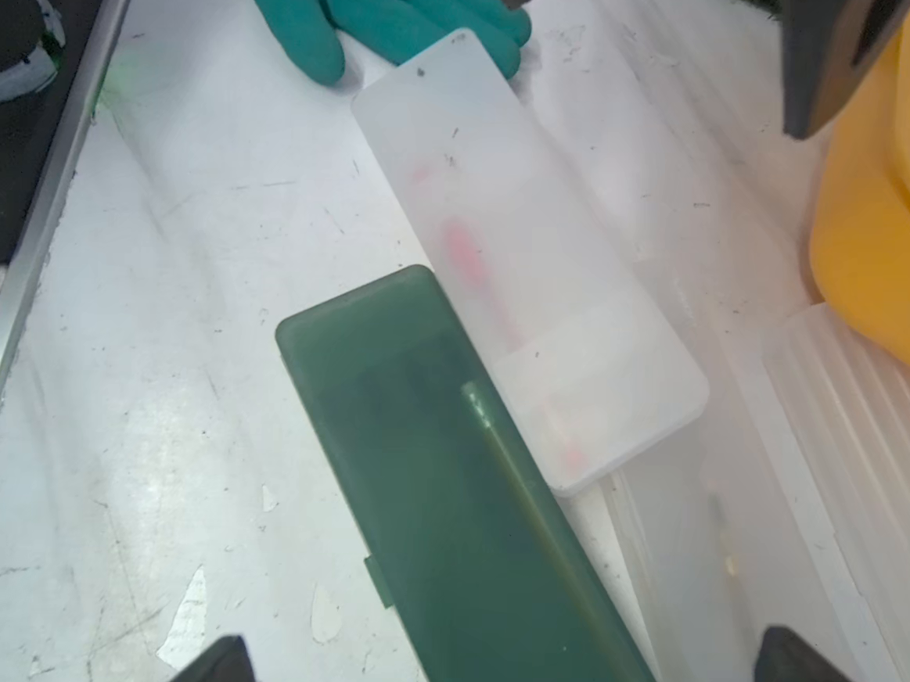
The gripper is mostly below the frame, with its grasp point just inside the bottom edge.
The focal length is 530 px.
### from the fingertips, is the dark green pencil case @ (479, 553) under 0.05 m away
no

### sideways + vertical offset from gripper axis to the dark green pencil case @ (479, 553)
left by 0.008 m, down by 0.056 m

